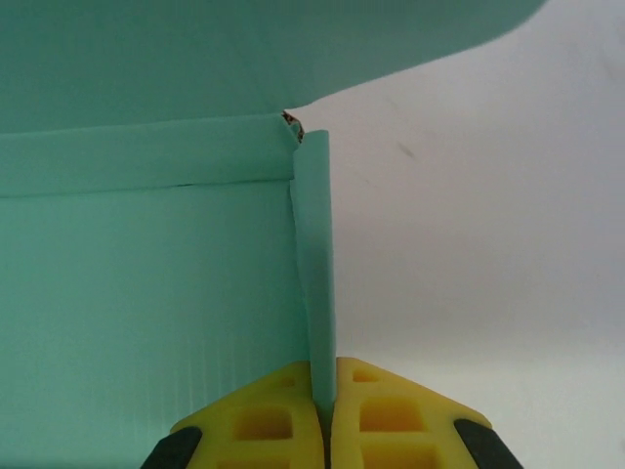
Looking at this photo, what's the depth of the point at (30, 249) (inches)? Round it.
5 in
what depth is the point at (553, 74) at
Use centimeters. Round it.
15 cm
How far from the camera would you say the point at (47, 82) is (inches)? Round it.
5 in
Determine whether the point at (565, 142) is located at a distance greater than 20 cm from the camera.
no
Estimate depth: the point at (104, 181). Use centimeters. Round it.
13 cm
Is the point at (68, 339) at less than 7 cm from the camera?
no
